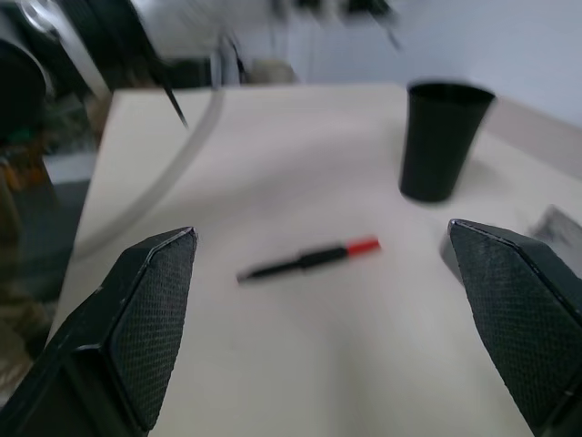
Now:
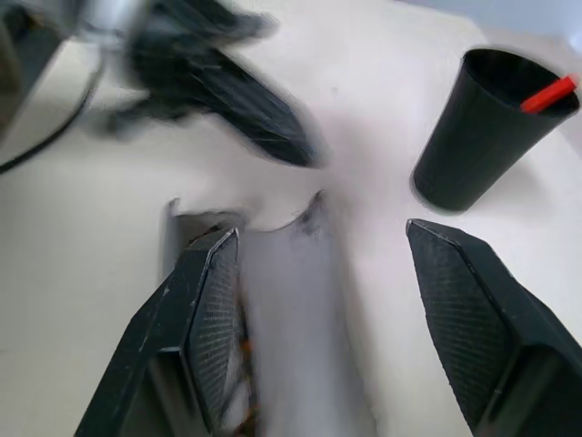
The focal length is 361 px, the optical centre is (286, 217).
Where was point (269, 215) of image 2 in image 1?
[302, 236]
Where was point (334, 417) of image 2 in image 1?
[412, 356]
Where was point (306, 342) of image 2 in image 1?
[367, 313]
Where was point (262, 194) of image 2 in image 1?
[290, 224]
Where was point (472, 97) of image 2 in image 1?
[424, 109]
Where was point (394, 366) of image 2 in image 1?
[442, 311]
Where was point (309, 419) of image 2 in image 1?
[394, 362]
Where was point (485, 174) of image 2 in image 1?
[452, 165]
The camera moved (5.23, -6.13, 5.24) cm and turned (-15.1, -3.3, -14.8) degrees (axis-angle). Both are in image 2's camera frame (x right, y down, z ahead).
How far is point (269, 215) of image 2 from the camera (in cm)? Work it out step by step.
Same point in image 1: (302, 236)
Lens distortion: small
Without the rotation = (302, 236) rotated by (15.1, 3.3, 14.8) degrees = (330, 147)
Parallax in y = 147 − 215 = -68 px
Pixels from centre = 147 − 217 = -70 px
Depth = (focal length × move down − pixels from centre × move ahead) / parallax = (361 × (-6.13) − (-70) × 5.24) / (-68) = (-2212.93 − (-366.8)) / (-68) = -1846.13 / (-68) = 27.1 cm
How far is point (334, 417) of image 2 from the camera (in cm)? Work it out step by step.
Same point in image 1: (412, 356)
Lens distortion: small
Without the rotation = (412, 356) rotated by (15.1, 3.3, 14.8) degrees = (399, 285)
Parallax in y = 285 − 417 = -132 px
Pixels from centre = 285 − 217 = 68 px
Depth = (focal length × move down − pixels from centre × move ahead) / parallax = (361 × (-6.13) − 68 × 5.24) / (-132) = (-2212.93 − 356.32) / (-132) = -2569.25 / (-132) = 19.5 cm
